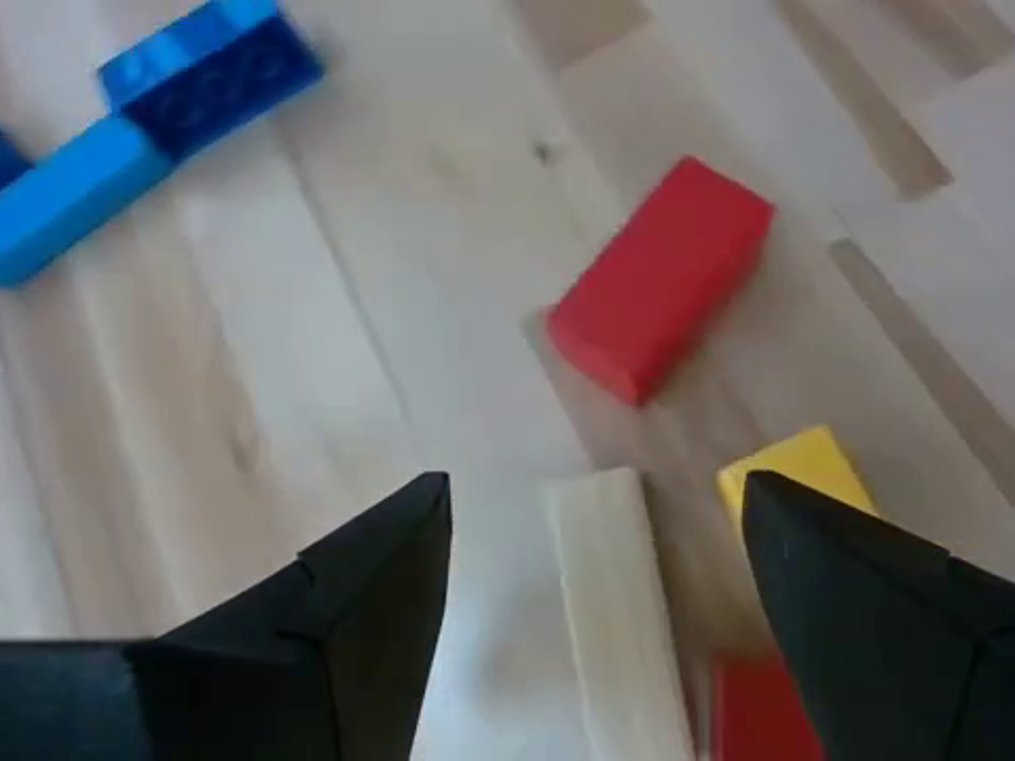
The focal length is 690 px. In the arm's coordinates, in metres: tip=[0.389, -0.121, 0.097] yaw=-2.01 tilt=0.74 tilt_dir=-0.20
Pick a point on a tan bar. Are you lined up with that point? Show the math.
Tan bar: pixel (605, 616)
Going straight down, the gripper lands at: (637, 564)
Gap right in the picture ≈ -0.009 m
Gap up in the picture ≈ -0.013 m
Picture right, in the arm's axes = (cos(yaw), sin(yaw)) = (cos(-2.01), sin(-2.01)) = (-0.425, -0.905)
Picture up, in the arm's axes = (-sin(yaw), cos(yaw)) = (0.905, -0.425)
Move = gap right × picture right + gap up × picture up = -0.009 × (-0.425, -0.905) + (-0.013) × (0.905, -0.425) = (-0.008, 0.014) m
New position = tip + move = (0.389, -0.121) + (-0.008, 0.014) = (0.381, -0.107) m
Length of the move = √((-0.008)² + 0.014²) = 0.016 m
Lined up (within 0.02 m)? 0.016 < 0.02, so yes
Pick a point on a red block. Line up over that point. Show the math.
Red block: pixel (665, 277)
Going straight down, the gripper lands at: (637, 564)
Gap right in the picture ≈ 0.014 m
Gap up in the picture ≈ 0.067 m
Picture right, in the arm's axes = (cos(yaw), sin(yaw)) = (cos(-2.01), sin(-2.01)) = (-0.425, -0.905)
Picture up, in the arm's axes = (-sin(yaw), cos(yaw)) = (0.905, -0.425)
Move = gap right × picture right + gap up × picture up = 0.014 × (-0.425, -0.905) + 0.067 × (0.905, -0.425) = (0.055, -0.041) m
New position = tip + move = (0.389, -0.121) + (0.055, -0.041) = (0.444, -0.162) m
Length of the move = √(0.055² + (-0.041)²) = 0.069 m
Lined up before moving (within 0.02 m)? 0.069 ≥ 0.02, so no
